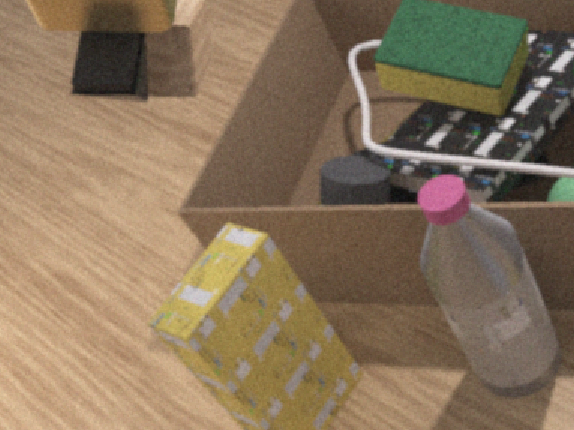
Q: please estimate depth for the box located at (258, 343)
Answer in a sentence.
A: From the viewpoint of this photo, the box located at (258, 343) is 662 millimetres away.
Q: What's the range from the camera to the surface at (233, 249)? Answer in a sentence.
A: The surface at (233, 249) appears at a camera distance of 651 millimetres.
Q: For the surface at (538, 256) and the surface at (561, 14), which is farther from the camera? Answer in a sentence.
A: As for the surface at (538, 256) and the surface at (561, 14), the farther away is the surface at (561, 14).
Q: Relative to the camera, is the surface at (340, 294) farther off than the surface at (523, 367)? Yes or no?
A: Yes.
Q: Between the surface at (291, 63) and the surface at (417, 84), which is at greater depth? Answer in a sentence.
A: In this photo, of the surface at (291, 63) and the surface at (417, 84), the more distant one is the surface at (291, 63).
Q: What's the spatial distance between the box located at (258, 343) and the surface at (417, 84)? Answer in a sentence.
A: The straight-line distance between the box located at (258, 343) and the surface at (417, 84) is 259 millimetres.
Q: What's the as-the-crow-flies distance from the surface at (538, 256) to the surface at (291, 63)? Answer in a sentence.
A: The surface at (538, 256) and the surface at (291, 63) are 360 millimetres apart.
